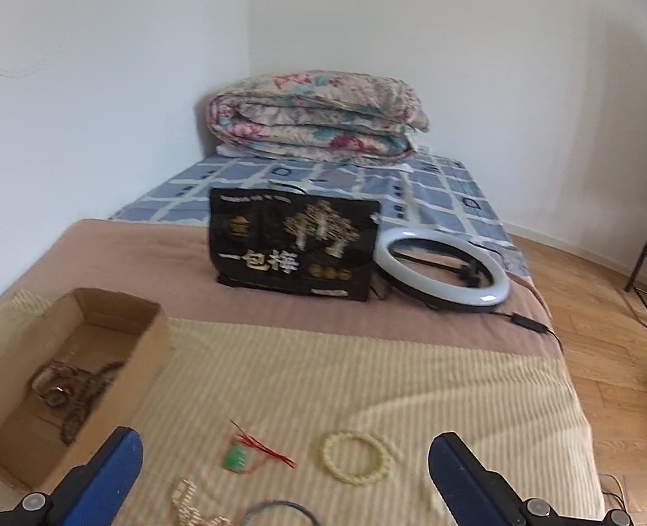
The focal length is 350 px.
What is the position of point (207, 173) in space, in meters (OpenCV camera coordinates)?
(-0.363, -0.299, 1.055)

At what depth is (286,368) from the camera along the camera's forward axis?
375mm

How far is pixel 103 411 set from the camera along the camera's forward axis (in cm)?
24.3

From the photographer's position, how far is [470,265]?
0.581 m

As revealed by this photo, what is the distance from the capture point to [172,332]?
1.344ft

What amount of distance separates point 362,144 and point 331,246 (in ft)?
2.552

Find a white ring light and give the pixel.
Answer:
(443, 273)

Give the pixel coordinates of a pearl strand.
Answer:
(194, 518)

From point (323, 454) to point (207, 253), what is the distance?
41.3 centimetres

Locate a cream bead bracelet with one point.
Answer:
(353, 456)

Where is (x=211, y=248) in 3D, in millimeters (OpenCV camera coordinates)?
(-161, -23, 485)

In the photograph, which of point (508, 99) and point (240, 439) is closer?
point (240, 439)

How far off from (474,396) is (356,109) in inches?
37.70

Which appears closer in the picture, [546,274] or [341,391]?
[341,391]

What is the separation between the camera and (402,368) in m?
0.386

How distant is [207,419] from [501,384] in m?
0.344

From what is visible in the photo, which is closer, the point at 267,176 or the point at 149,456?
the point at 149,456

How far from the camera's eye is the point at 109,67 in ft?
2.146

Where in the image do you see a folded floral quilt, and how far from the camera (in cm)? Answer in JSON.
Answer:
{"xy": [317, 115], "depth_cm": 110.7}

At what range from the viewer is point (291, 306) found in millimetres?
477

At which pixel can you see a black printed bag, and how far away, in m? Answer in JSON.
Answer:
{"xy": [293, 244], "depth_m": 0.474}

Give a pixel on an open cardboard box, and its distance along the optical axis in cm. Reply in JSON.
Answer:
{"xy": [144, 354], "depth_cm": 31.7}

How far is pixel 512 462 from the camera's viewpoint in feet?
0.924
